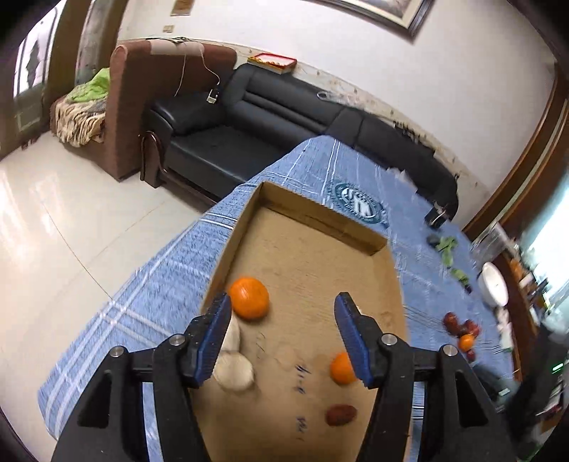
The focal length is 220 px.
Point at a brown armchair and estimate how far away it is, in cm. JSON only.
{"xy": [149, 89], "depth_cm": 84.9}
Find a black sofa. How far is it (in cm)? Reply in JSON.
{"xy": [285, 117], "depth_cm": 123.4}
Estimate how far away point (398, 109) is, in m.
1.169
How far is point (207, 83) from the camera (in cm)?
116.1
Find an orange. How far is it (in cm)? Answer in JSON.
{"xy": [249, 297], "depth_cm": 16.7}
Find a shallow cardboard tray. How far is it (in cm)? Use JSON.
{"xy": [313, 220], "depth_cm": 28.9}
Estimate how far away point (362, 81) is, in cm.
114.9
